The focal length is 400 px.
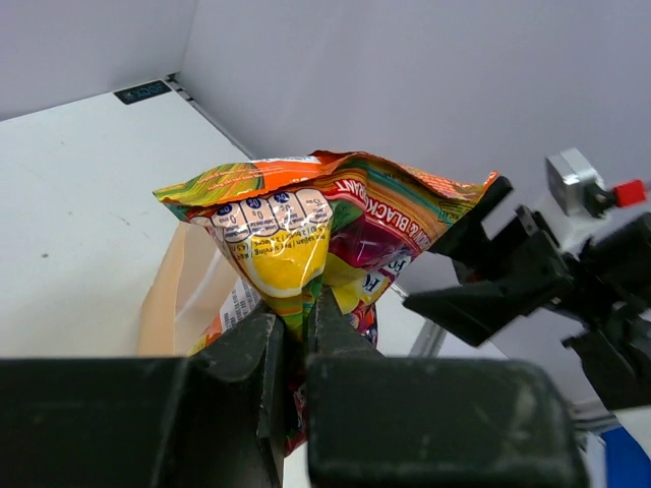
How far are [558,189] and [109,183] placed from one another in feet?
1.916

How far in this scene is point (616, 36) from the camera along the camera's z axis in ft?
1.516

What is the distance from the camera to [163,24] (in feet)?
2.275

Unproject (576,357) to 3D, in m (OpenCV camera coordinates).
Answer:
(0.472, 0.200, 0.722)

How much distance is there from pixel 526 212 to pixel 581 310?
10.4 centimetres

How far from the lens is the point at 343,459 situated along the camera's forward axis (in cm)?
2.9

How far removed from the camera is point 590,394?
29.42 inches

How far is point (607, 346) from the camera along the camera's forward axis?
13.46 inches

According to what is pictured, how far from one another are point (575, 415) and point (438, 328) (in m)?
0.312

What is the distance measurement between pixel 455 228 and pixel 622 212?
316 mm

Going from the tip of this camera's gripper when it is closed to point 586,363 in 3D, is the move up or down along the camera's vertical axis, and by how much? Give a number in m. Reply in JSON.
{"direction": "down", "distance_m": 0.089}

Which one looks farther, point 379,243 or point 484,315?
point 484,315

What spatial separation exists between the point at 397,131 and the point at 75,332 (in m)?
0.545

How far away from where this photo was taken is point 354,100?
2.192 feet

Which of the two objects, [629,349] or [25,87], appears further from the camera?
[25,87]

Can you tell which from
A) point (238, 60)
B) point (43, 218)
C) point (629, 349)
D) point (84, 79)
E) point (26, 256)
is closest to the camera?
point (629, 349)

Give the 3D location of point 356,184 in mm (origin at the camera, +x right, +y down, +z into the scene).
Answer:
(12, -21, 130)

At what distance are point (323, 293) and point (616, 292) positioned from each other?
0.330 meters

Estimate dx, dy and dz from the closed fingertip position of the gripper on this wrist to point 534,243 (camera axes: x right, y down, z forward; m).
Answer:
(0.184, -0.020, 0.179)

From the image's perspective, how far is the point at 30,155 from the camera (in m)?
0.565

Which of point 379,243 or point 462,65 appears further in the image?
point 462,65

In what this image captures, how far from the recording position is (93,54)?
62.3 centimetres

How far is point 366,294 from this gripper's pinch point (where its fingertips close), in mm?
27

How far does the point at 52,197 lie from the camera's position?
0.547 metres

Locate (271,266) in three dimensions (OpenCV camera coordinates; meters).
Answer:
(-0.012, 0.005, 0.106)

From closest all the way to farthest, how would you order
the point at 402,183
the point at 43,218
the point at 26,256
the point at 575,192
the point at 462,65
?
the point at 402,183 → the point at 575,192 → the point at 26,256 → the point at 43,218 → the point at 462,65

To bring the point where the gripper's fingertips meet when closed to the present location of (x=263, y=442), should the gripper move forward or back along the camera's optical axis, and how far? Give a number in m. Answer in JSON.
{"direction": "back", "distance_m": 0.080}
